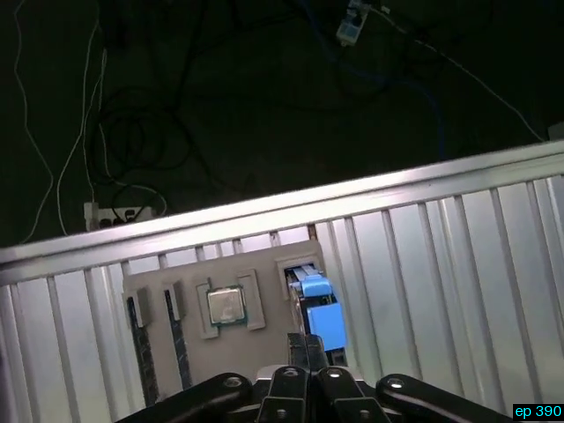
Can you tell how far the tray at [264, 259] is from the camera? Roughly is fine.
36 cm
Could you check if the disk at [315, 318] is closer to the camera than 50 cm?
Yes
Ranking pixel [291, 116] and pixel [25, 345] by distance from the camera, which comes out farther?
Pixel [291, 116]
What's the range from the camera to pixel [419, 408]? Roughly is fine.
10 cm
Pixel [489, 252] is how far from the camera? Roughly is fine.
37 cm
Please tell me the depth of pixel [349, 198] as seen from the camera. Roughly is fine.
37 cm
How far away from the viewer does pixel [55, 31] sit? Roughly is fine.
122 cm
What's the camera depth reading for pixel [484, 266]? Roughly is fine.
37 cm
